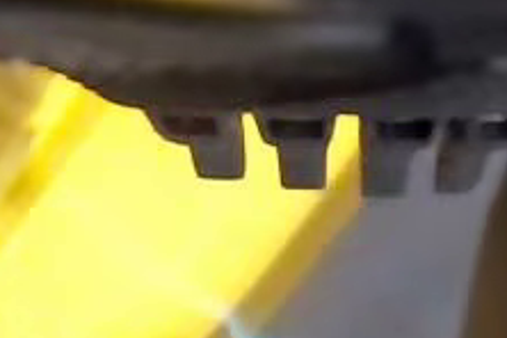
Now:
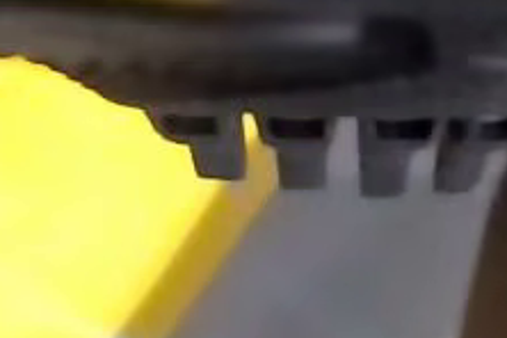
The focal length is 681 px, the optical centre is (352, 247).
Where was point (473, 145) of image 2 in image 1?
on the gripper
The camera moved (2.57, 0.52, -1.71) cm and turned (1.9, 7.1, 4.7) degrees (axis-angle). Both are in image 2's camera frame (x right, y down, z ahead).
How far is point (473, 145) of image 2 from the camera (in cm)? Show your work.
In image 1: it moves with the camera, so can't triangulate
Depth by eye ~ 11.8 cm
